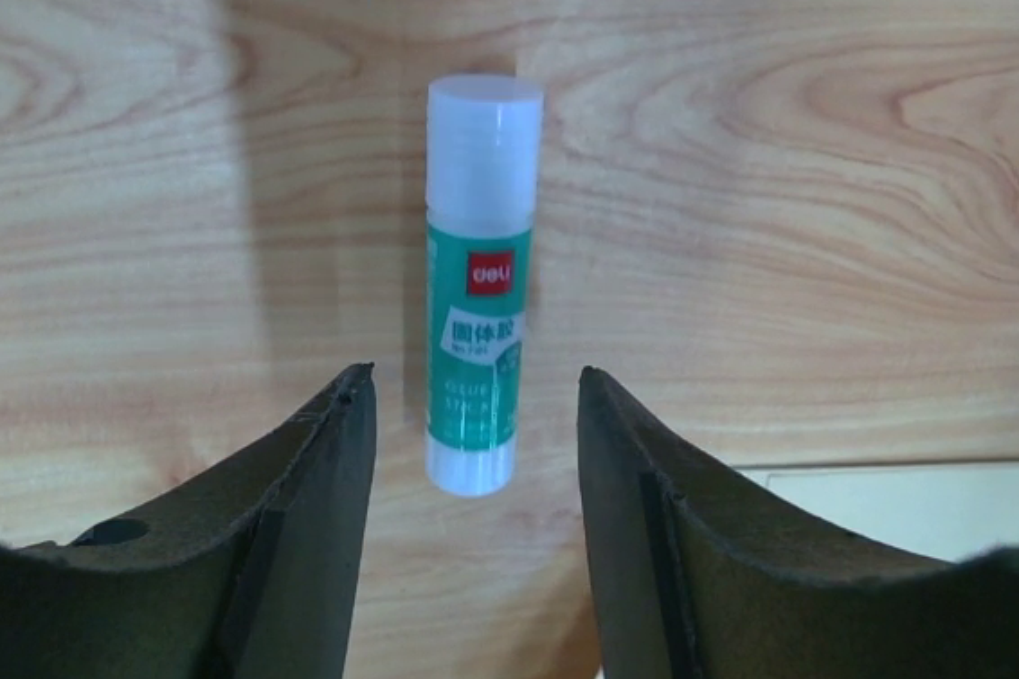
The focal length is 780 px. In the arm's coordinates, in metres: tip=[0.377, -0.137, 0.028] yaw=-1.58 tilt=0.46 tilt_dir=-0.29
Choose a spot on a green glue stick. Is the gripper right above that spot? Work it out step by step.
Green glue stick: pixel (481, 107)
Going straight down, the gripper lands at: (474, 379)
Gap right in the picture: about 0.001 m
Gap up in the picture: about 0.052 m
Picture right, in the arm's axes = (cos(yaw), sin(yaw)) = (cos(-1.58), sin(-1.58)) = (-0.009, -1.000)
Picture up, in the arm's axes = (-sin(yaw), cos(yaw)) = (1.000, -0.009)
Move = gap right * picture right + gap up * picture up = 0.001 * (-0.009, -1.000) + 0.052 * (1.000, -0.009) = (0.052, -0.001) m
New position = tip + move = (0.377, -0.137) + (0.052, -0.001) = (0.429, -0.138) m
Length of the move = sqrt(0.052^2 + (-0.001)^2) = 0.052 m
Lined up (within 0.02 m)? 0.052 >= 0.02, so no
